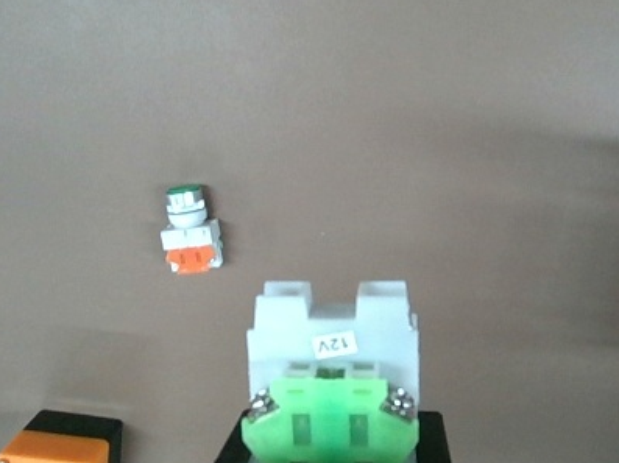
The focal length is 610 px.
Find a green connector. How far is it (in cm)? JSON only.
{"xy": [326, 421], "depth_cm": 13.1}
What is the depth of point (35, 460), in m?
0.448
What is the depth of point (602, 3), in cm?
43.6
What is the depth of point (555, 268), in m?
0.488
